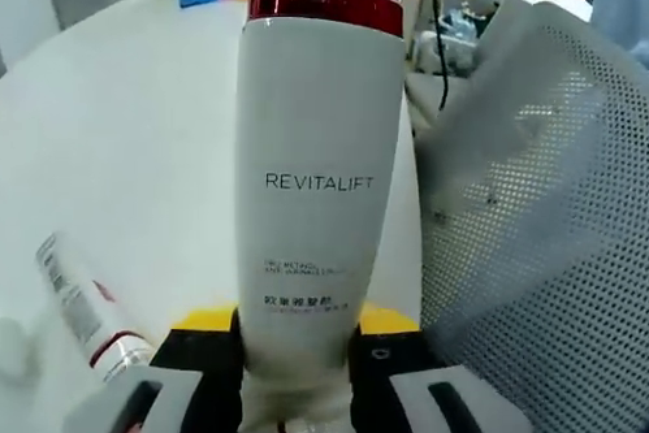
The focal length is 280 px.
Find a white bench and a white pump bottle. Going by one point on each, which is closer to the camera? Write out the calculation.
White bench: at (86, 144), depth ≈ 20.1 cm
White pump bottle: at (317, 164), depth ≈ 5.7 cm
Comparison: 5.7 < 20.1
Answer: white pump bottle
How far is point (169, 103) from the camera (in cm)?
23.9
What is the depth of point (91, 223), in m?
0.148
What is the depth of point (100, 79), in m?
0.292
